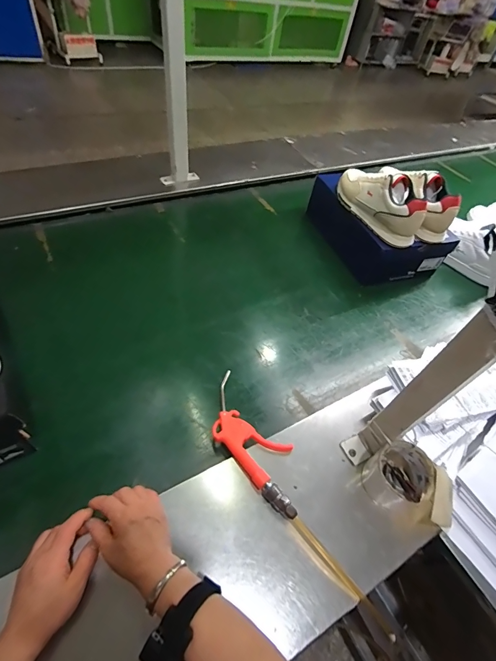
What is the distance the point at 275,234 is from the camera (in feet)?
3.18

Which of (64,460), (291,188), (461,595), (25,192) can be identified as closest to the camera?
(64,460)

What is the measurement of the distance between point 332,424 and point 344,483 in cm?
9.3

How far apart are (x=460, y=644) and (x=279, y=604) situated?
46.2 cm

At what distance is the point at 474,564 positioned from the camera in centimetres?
47.4

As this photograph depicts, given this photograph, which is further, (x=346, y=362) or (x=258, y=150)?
(x=258, y=150)

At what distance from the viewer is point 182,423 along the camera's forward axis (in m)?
0.58

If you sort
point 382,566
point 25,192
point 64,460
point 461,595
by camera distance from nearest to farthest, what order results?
point 382,566 < point 64,460 < point 461,595 < point 25,192

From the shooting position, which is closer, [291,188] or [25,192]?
[25,192]

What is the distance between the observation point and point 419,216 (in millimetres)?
733

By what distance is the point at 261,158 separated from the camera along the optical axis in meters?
1.16

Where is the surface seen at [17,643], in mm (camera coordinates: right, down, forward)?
(-226, 307, 330)

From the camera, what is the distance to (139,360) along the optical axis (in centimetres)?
64.4

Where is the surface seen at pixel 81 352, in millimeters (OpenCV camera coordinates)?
(-310, 41, 630)

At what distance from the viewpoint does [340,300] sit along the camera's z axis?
819mm

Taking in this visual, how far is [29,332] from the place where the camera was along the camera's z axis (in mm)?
609

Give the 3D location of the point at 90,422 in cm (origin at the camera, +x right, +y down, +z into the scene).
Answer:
(-26.1, 15.2, 55.8)

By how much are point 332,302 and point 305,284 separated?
88 mm

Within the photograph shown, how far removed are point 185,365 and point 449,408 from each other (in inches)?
18.68

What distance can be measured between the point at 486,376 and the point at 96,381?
721mm

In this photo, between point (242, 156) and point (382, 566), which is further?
point (242, 156)

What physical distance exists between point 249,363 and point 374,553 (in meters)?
0.36

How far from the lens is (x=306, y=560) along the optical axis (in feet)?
1.50
